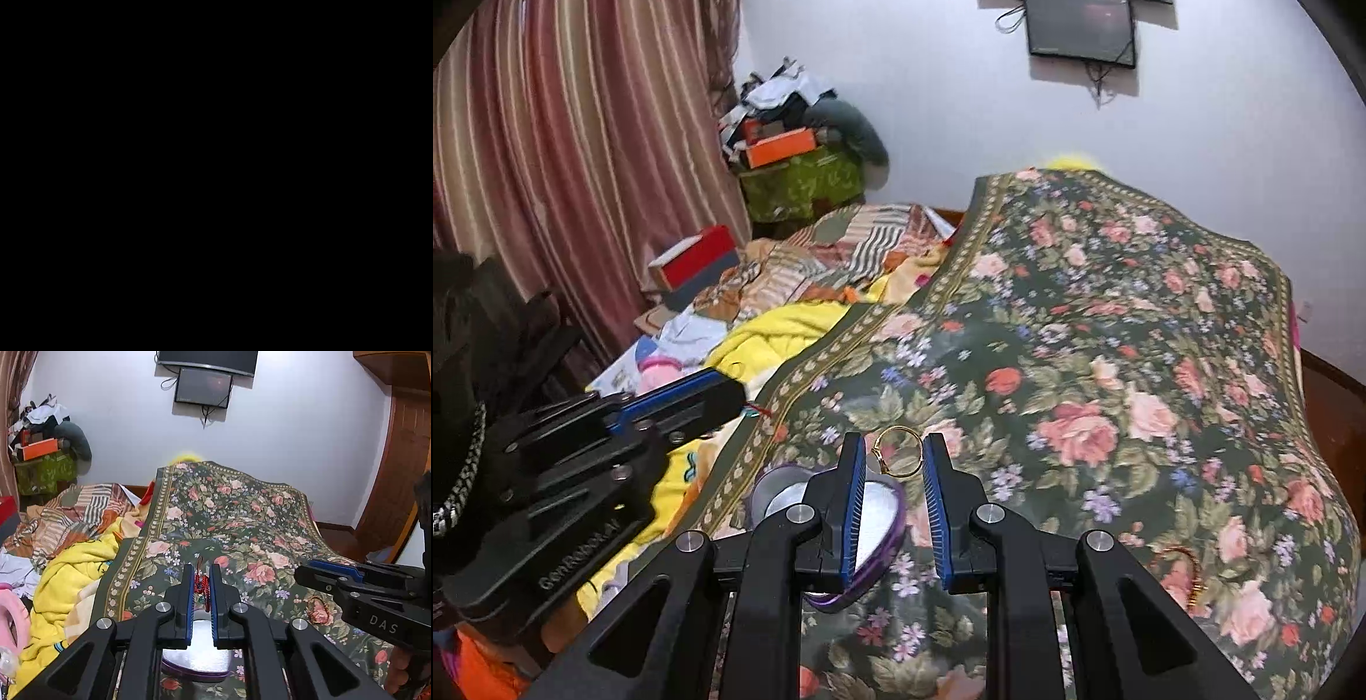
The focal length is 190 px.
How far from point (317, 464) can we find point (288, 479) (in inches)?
13.87

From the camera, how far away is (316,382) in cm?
118.2

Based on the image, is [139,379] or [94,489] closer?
[94,489]

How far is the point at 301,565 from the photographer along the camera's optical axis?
0.154 metres

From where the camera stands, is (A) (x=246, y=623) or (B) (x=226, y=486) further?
(B) (x=226, y=486)

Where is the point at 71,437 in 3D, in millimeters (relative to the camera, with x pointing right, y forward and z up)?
(-1067, 1028, 667)

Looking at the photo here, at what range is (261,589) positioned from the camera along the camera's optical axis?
1.051 feet

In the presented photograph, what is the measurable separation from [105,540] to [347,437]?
2170 mm

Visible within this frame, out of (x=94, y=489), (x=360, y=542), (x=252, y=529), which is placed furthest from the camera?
(x=360, y=542)

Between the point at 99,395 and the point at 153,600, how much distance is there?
163.2cm

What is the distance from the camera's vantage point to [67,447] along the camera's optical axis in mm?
1061

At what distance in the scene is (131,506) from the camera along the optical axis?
917mm

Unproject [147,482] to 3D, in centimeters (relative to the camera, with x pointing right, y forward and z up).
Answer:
(-58.3, 155.2, 37.2)

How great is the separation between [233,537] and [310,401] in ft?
5.280

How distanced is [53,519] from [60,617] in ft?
1.773

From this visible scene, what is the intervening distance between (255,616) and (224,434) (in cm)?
154.3

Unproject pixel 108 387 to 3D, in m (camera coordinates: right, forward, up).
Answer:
(-0.833, 1.049, 1.101)

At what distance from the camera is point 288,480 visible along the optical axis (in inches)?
66.48

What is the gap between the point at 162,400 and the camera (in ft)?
3.939

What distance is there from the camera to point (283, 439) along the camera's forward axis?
1.469 metres

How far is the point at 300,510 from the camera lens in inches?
34.58

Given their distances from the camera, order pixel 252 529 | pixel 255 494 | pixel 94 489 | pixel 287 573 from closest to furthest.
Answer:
pixel 287 573 → pixel 252 529 → pixel 255 494 → pixel 94 489

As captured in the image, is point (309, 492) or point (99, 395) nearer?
point (99, 395)
